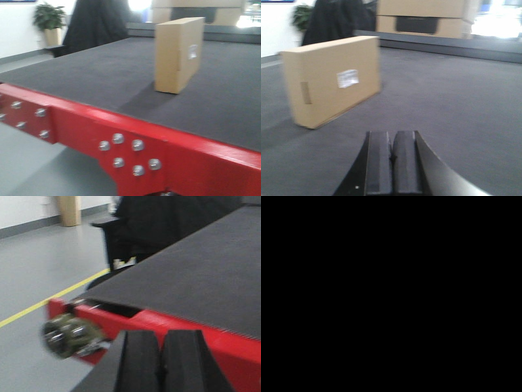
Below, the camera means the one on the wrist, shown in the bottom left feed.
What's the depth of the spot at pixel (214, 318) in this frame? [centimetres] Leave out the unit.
43.8
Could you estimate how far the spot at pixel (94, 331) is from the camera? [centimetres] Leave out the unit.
46.5
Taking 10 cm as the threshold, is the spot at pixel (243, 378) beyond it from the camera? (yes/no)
Yes
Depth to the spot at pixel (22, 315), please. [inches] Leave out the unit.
102.9
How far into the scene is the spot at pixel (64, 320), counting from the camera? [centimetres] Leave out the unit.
47.0
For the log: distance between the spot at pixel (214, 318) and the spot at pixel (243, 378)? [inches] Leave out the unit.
3.9
